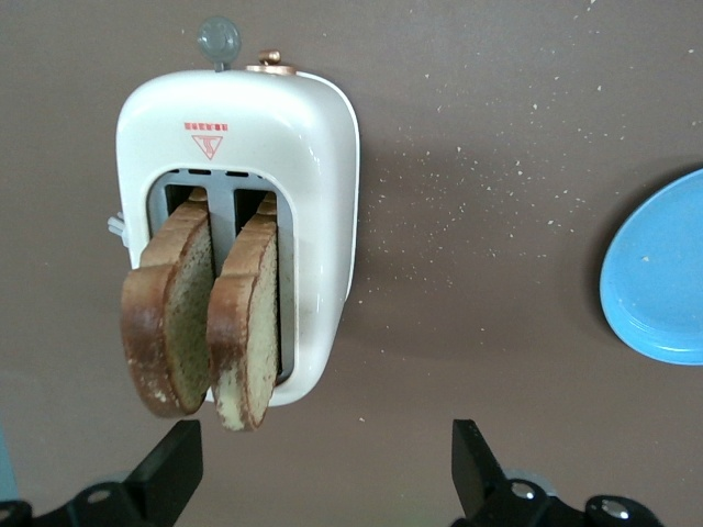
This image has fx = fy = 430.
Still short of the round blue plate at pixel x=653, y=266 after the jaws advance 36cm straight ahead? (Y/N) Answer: N
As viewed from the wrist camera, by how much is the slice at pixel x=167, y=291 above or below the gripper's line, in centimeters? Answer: You need 4.8cm up.
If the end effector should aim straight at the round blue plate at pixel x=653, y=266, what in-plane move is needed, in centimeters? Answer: That's 28.8cm right and 4.4cm up.
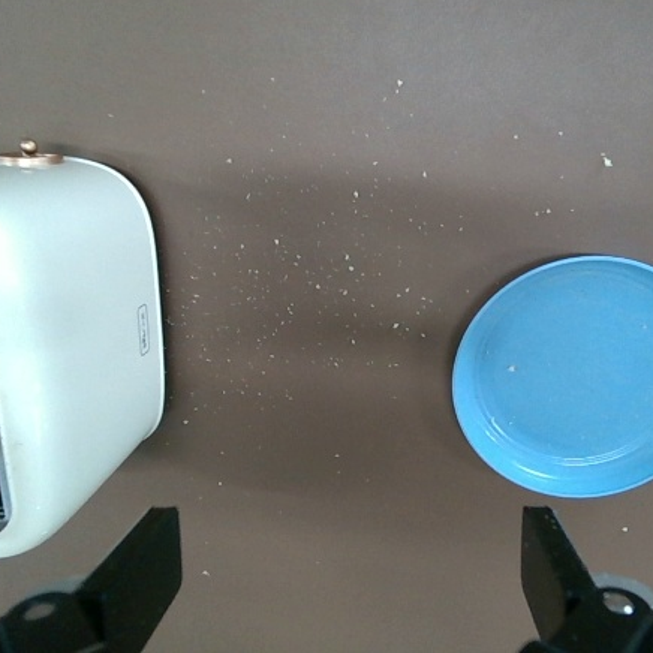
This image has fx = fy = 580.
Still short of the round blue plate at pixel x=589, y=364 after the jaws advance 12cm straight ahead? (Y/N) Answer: Y
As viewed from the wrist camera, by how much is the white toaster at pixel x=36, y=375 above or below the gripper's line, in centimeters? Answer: You need 1.0cm up.
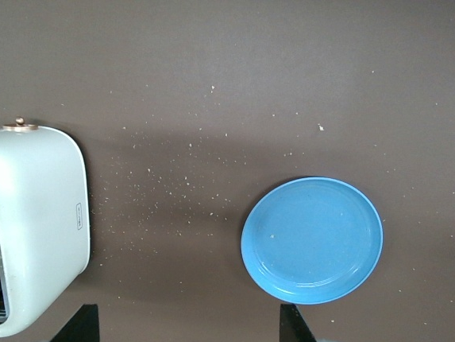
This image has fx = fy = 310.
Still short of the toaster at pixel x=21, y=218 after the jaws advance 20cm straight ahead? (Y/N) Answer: N
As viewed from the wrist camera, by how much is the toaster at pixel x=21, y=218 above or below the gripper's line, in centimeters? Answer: You need 2.6cm up.
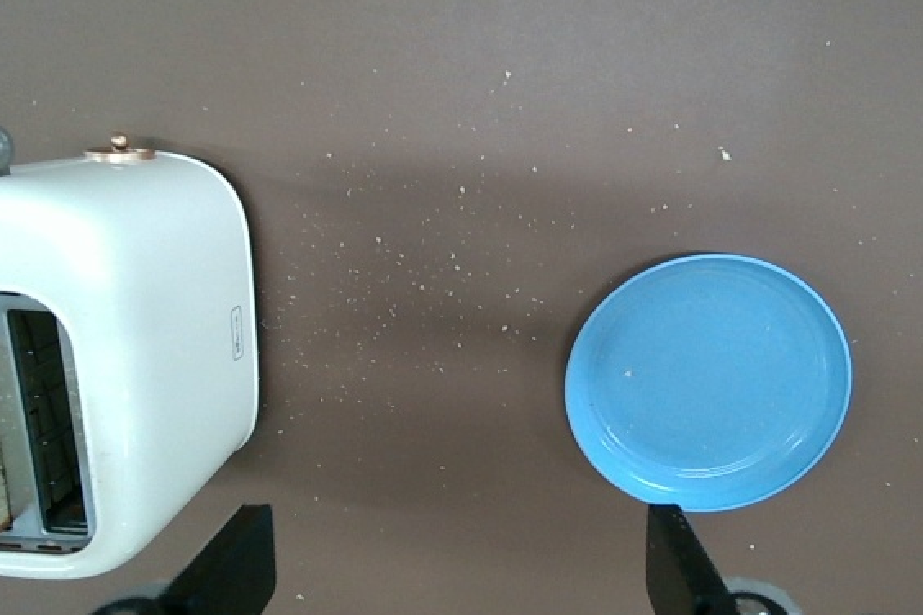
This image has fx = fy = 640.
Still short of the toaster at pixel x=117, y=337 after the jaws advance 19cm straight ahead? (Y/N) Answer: N
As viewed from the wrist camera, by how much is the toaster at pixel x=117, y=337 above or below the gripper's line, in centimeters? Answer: You need 2.0cm up.
